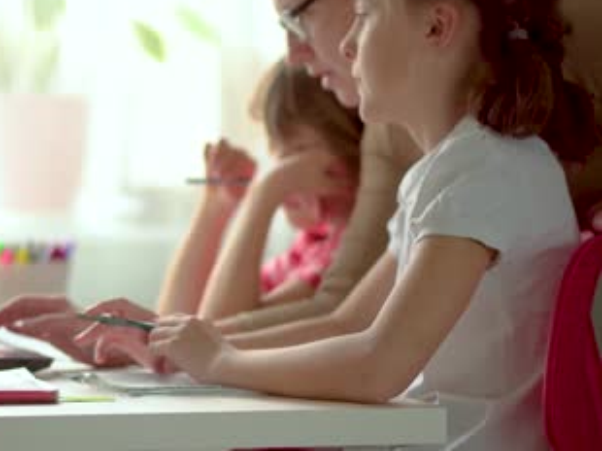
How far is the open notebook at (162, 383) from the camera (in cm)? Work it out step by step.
Edge pixels: (75, 377), (250, 393)
Actual size ≈ 17.7 cm
Size in pixels = √((250 − 75)² + (393 − 377)²) = 176 px
Focal length ≈ 2300 px
Depth = focal length × actual size ÷ size in pixels = 2300 × 17.7 ÷ 176 = 231.3 cm
